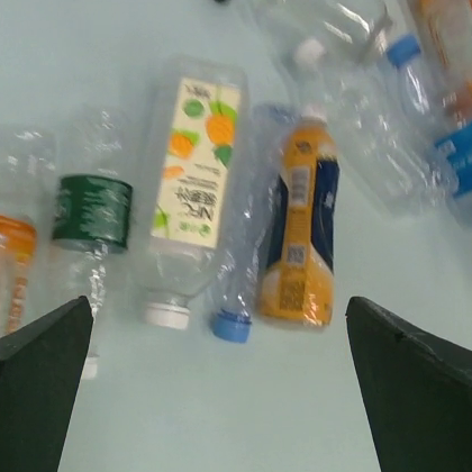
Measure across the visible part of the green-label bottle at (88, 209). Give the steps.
Actual size ≈ 6.0 cm
Endpoints: (55, 207), (130, 213)
Size in the image = sqrt((130 - 55)^2 + (213 - 207)^2) = 75 px
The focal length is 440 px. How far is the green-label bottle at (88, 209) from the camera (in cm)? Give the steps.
Distance = focal length * actual size / size in the image = 440 * 6.0 / 75 = 35.2 cm
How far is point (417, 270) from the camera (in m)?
0.469
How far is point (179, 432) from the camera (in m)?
0.390
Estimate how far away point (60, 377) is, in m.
0.122
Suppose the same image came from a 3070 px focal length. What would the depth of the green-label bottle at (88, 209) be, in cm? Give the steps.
Distance = focal length * actual size / size in the image = 3070 * 6.0 / 75 = 245.6 cm
